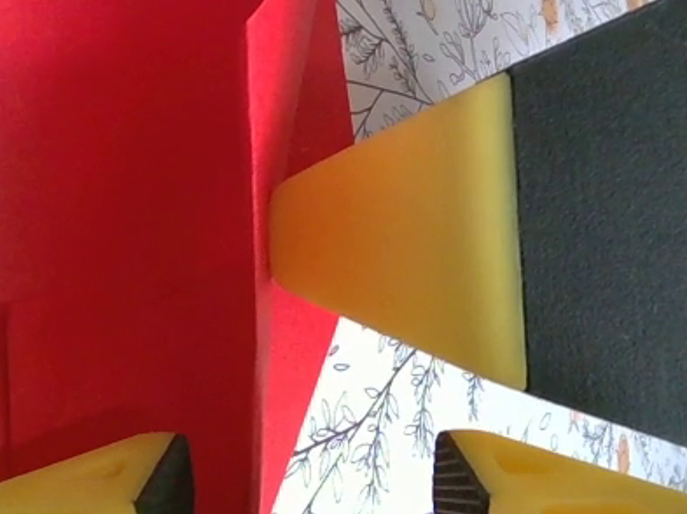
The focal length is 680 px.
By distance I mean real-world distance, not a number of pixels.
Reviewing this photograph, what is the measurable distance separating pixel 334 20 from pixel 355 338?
7.2 cm

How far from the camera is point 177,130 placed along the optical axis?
102 millimetres

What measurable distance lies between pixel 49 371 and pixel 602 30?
8.2 centimetres

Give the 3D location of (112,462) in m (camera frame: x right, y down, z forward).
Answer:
(-0.027, 0.024, 0.081)

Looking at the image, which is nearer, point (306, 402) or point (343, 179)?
point (343, 179)

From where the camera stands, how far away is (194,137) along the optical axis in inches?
4.04

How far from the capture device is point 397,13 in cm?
18.1

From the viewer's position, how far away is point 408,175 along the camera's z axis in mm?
83

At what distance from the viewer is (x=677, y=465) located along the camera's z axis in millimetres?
412

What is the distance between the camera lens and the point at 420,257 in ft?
0.27

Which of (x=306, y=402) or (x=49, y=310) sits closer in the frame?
(x=49, y=310)

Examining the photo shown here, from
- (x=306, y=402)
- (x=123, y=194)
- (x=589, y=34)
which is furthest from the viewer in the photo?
(x=306, y=402)

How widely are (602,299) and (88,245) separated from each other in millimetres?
68

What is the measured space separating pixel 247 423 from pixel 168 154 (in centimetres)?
4.2

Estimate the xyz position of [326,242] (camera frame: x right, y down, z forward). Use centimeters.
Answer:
(-0.2, -0.2, 9.3)

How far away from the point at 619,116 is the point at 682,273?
1.9 cm

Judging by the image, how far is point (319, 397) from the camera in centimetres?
14.2

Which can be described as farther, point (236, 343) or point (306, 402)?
point (306, 402)

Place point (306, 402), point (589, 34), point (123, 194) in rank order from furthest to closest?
1. point (306, 402)
2. point (123, 194)
3. point (589, 34)

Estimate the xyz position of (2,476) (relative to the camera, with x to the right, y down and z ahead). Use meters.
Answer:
(-0.044, 0.028, 0.087)

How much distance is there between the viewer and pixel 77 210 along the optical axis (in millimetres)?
95

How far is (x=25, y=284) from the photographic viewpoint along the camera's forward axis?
0.09 m
